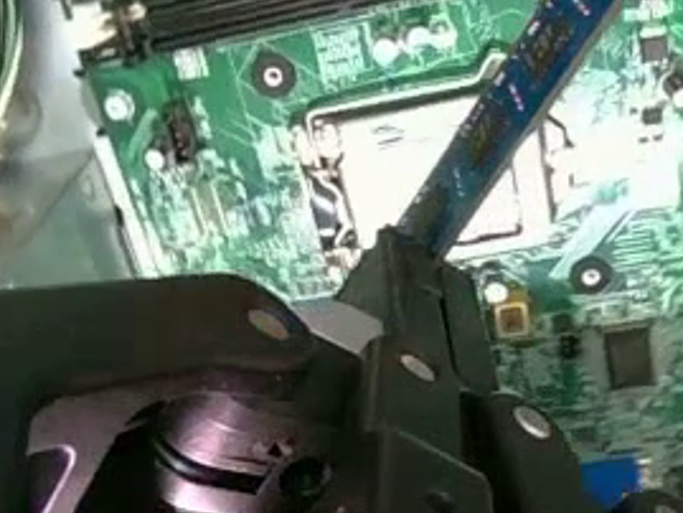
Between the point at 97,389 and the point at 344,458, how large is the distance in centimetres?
2.7

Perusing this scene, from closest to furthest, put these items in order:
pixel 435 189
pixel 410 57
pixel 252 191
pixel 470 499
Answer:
pixel 470 499 → pixel 435 189 → pixel 410 57 → pixel 252 191

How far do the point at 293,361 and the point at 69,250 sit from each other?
16.8 cm

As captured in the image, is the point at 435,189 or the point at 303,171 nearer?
the point at 435,189

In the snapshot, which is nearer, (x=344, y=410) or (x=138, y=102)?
(x=344, y=410)

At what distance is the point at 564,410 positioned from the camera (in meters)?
0.313

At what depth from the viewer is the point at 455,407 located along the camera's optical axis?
120 mm

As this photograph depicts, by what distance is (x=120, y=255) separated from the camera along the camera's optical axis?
0.302m

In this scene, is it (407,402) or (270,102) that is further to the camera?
(270,102)

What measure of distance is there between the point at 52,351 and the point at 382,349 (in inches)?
1.77

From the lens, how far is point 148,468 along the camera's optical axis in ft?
0.367

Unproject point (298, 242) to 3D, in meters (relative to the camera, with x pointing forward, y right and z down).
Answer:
(0.295, -0.013, -0.004)

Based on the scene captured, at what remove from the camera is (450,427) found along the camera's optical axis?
0.114 metres

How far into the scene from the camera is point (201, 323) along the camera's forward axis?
0.110m

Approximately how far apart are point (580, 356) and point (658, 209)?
0.167 feet

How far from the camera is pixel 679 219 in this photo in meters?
0.283

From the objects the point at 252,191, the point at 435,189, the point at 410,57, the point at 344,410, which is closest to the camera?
the point at 344,410

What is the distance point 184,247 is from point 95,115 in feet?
0.147

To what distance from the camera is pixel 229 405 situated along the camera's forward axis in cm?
11.0

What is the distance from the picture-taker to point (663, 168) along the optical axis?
27.7 cm

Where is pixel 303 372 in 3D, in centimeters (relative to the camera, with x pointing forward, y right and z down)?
(11.7, -0.4, 1.4)

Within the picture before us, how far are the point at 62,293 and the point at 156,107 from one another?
184 mm

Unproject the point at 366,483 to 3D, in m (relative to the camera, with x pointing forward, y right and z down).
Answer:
(0.092, 0.002, 0.021)
